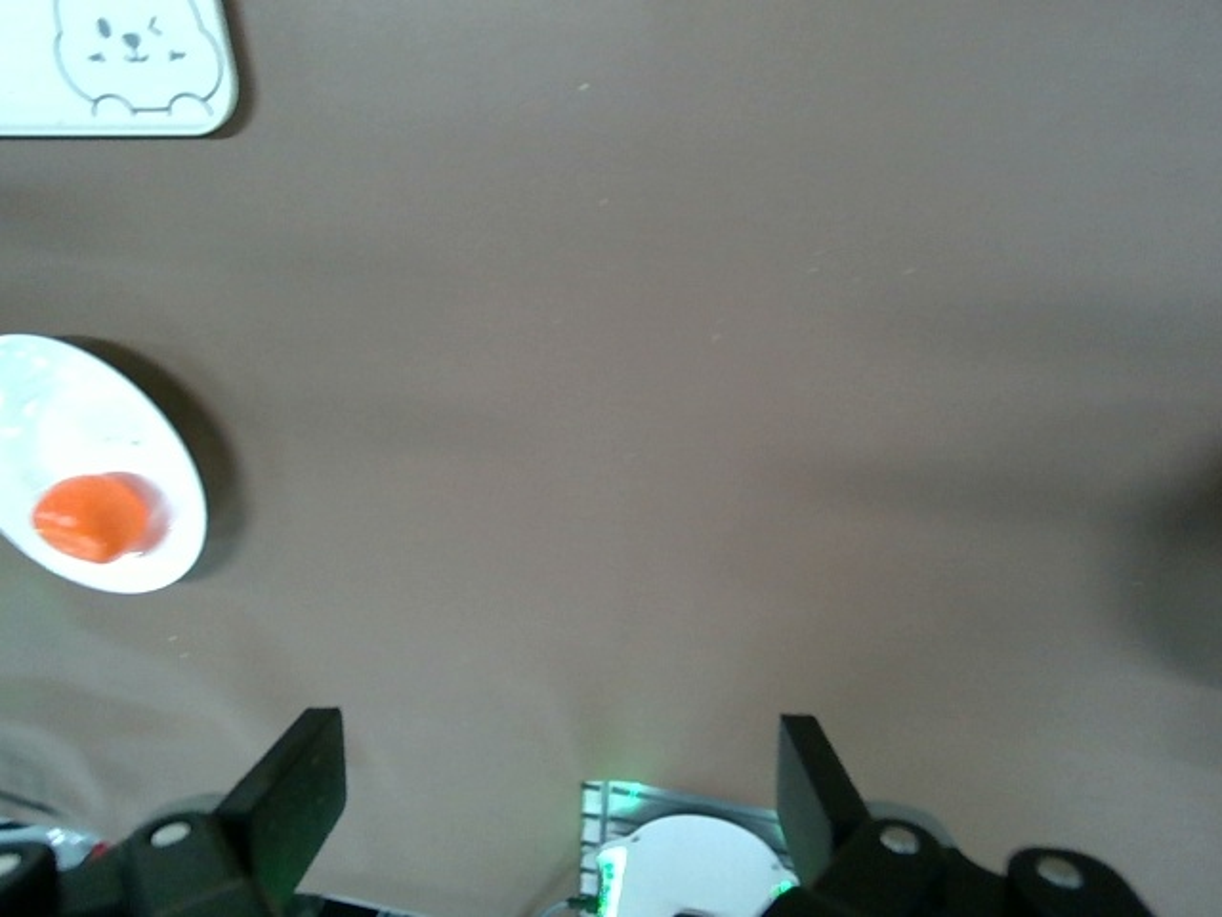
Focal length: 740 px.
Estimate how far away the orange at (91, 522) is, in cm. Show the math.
Actual size ≈ 6.8 cm
Opposite edges: (91, 476), (91, 562)
Size in the image = 562 - 476 = 86 px
Distance = focal length × actual size / size in the image = 740 × 6.8 / 86 = 58.5 cm
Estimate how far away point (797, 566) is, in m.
0.53
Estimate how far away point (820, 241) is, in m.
0.43
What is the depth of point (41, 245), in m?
0.54
